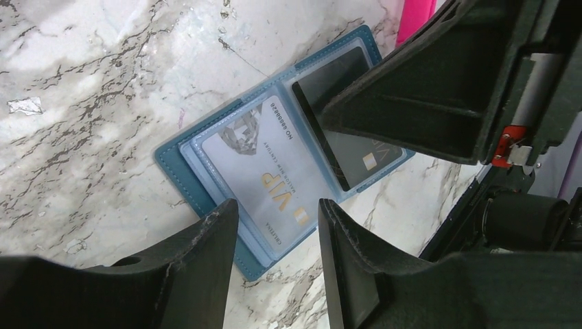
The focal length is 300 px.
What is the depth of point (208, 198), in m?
0.173
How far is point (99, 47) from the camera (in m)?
0.142
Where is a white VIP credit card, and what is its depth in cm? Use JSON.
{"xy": [257, 153], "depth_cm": 18.0}
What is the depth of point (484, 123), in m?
0.126
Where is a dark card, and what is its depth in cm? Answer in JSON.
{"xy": [358, 155], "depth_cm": 21.2}
